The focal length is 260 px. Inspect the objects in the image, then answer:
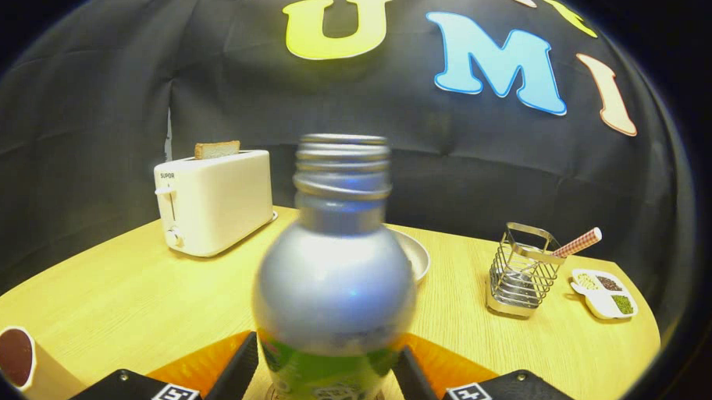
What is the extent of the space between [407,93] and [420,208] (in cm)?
30.6

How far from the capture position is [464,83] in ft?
1.567

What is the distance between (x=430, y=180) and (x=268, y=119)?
0.466 metres

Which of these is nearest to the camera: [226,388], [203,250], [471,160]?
[226,388]

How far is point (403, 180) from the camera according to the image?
0.580 m

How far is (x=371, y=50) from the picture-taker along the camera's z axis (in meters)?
0.523

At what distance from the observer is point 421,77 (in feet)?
1.662

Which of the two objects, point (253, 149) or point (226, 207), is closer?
point (226, 207)

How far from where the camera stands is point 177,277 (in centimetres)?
29.7

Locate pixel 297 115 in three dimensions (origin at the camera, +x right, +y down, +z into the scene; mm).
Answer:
(-144, -259, 630)

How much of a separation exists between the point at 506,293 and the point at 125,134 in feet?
3.792

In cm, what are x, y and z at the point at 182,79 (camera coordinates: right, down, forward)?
(-63.9, -58.2, 72.2)

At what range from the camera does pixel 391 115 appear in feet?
1.819

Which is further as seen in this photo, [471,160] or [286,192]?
[286,192]

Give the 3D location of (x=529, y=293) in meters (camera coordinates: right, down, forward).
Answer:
(0.231, 0.124, 0.253)

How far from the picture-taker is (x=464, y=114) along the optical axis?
1.635 feet

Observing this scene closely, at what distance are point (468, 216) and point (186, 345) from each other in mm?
579

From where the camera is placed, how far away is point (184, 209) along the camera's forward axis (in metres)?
0.336

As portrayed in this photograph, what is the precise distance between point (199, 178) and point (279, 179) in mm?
366

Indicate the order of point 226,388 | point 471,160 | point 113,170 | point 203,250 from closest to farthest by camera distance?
point 226,388 < point 203,250 < point 471,160 < point 113,170

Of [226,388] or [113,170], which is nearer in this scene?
[226,388]

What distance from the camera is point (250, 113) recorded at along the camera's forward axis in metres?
0.672

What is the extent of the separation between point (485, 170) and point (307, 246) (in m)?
0.533
